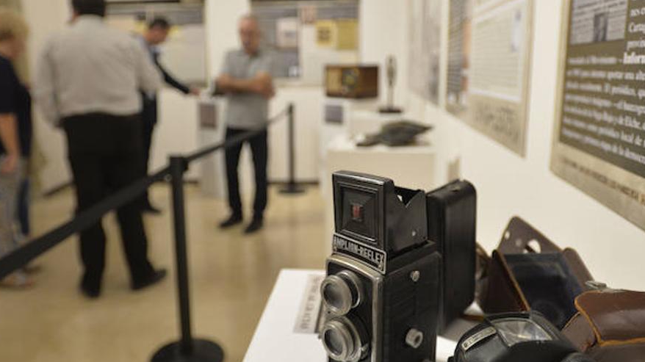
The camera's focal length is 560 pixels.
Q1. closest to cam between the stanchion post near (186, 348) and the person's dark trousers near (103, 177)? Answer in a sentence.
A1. I'd say the stanchion post.

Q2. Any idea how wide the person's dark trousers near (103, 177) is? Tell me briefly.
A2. Just about 0.39 metres.

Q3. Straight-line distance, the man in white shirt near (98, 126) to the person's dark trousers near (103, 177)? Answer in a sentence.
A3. They're about 0.32 metres apart.

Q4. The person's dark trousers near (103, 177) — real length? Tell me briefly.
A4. Estimated 0.99 metres.

